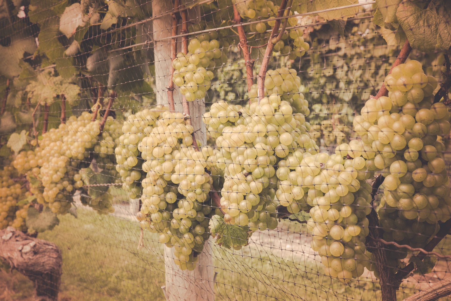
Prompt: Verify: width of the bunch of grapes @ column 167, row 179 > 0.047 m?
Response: yes

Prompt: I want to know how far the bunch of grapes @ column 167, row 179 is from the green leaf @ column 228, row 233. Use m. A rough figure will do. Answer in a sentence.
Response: Measured in 3D, the distance from the bunch of grapes @ column 167, row 179 to the green leaf @ column 228, row 233 is 0.10 m.

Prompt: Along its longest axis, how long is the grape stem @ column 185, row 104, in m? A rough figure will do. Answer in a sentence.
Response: The overall length of the grape stem @ column 185, row 104 works out to 0.28 m.

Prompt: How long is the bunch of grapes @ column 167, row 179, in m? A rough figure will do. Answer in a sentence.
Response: Judging from the image, the bunch of grapes @ column 167, row 179 is about 0.21 m long.

